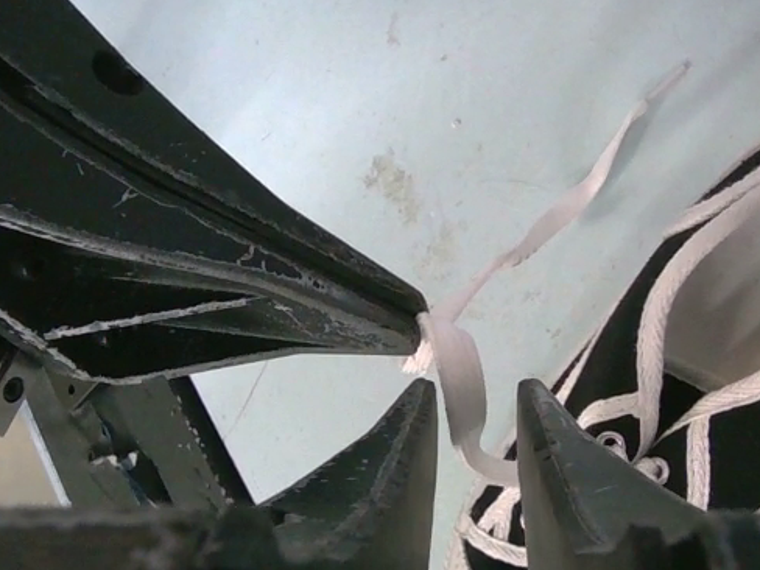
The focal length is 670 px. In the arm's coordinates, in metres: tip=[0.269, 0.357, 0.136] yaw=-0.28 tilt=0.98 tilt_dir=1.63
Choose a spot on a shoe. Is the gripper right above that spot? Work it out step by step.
Shoe: at (740, 354)
Where the gripper would land: (474, 389)
Error right in the image ≈ 0.048 m
Error up in the image ≈ 0.004 m
Image right, in the arm's axes = (cos(yaw), sin(yaw)) = (cos(-0.28), sin(-0.28)) = (0.961, -0.276)
Image up, in the arm's axes = (-sin(yaw), cos(yaw)) = (0.276, 0.961)
Move = error right · image right + error up · image up = 0.048 · (0.961, -0.276) + 0.004 · (0.276, 0.961) = (0.047, -0.009) m
Target = tip + move = (0.269, 0.357) + (0.047, -0.009) = (0.316, 0.348) m
Length of the move = √(0.047² + (-0.009)²) = 0.048 m
Lined up (within 0.02 m)? 0.048 ≥ 0.02, so no
